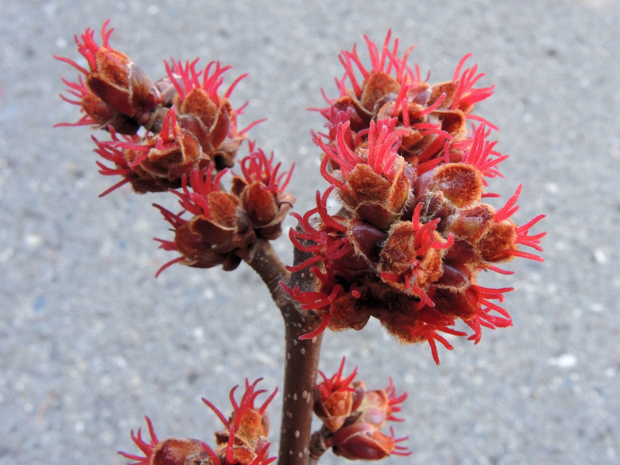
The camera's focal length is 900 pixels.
The cluster of buds at (407, 210) is at a depth of 0.073 meters.
The physical width of the cluster of buds at (407, 210) comes out to 0.020 meters.
